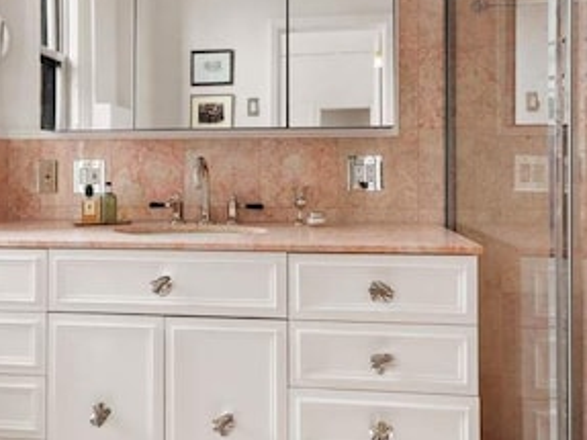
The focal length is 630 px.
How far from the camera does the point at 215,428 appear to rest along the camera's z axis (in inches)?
68.6

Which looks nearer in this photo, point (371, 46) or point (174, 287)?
point (174, 287)

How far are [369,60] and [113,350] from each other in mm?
1193

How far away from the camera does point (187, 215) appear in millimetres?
2255

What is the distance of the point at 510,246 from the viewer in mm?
1554

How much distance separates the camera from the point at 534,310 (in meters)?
1.43

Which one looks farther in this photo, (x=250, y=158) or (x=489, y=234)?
(x=250, y=158)

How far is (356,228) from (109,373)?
872 millimetres

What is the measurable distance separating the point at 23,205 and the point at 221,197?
0.77 metres

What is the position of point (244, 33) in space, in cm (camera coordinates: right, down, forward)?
(-17, -64, 209)

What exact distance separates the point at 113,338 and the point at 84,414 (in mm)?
228

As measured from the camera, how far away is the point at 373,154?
7.16ft

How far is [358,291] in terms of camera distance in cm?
169

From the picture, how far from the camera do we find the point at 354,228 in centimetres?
208

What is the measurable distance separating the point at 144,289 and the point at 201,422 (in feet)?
1.27

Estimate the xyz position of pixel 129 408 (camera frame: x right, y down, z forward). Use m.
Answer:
(-0.45, 0.51, 1.78)

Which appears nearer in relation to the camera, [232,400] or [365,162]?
[232,400]

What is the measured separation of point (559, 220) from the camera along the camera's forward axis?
1.25 meters

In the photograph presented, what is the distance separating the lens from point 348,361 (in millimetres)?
1701

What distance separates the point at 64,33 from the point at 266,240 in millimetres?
1133

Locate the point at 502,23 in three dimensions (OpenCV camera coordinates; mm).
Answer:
(519, -494, 1562)
